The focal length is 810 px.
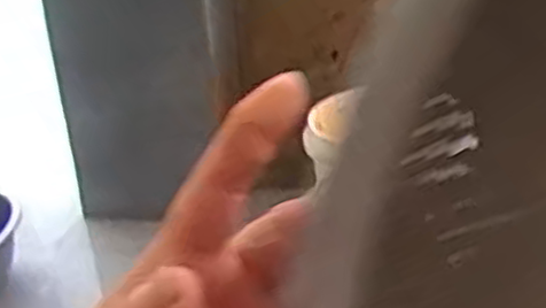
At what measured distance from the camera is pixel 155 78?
1.57 m

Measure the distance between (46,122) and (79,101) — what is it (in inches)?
3.93

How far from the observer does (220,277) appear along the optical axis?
28.0 cm

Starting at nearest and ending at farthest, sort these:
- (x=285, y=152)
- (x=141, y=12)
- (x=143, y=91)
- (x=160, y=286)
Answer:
(x=160, y=286)
(x=285, y=152)
(x=141, y=12)
(x=143, y=91)

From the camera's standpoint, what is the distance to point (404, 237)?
289mm

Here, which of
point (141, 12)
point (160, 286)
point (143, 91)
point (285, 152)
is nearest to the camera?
point (160, 286)

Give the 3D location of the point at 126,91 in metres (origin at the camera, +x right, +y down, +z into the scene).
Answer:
(-0.289, -0.123, 1.593)

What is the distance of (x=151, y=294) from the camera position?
23.7 cm

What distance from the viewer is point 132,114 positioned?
5.291ft

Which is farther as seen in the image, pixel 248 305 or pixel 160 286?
pixel 248 305

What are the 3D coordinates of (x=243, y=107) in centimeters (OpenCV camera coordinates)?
(-1.0, -1.6, 27.1)

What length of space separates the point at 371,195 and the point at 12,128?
1.52m

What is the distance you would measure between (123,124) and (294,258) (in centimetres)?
136.9

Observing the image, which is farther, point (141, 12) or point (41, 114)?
point (41, 114)

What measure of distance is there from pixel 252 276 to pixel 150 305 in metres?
0.06

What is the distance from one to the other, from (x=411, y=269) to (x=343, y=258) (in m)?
0.03

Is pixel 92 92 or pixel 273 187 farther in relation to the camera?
pixel 92 92

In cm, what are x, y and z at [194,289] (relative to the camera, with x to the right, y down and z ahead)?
(-2.3, 3.9, 23.7)

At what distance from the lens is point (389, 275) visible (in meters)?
0.29

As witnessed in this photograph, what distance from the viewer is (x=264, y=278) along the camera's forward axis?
0.28 meters

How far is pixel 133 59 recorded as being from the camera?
1.51m

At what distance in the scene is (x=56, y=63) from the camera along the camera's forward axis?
60.07 inches
